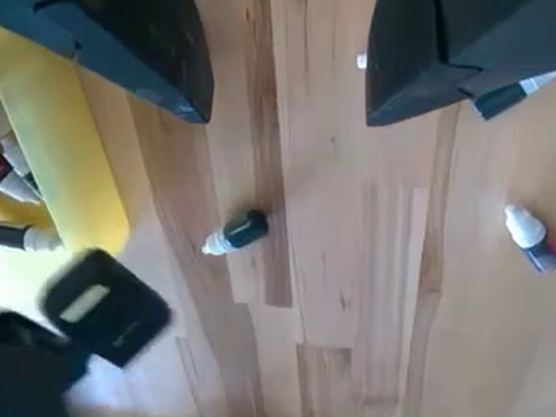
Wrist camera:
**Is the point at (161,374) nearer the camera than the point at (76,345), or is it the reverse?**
the point at (76,345)

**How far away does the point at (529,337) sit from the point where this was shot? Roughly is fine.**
0.35 m

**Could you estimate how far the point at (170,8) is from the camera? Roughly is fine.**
0.09 m

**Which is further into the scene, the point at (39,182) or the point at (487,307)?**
the point at (487,307)

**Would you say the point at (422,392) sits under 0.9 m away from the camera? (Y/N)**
Y

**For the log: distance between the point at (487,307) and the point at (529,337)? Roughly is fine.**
0.04 m

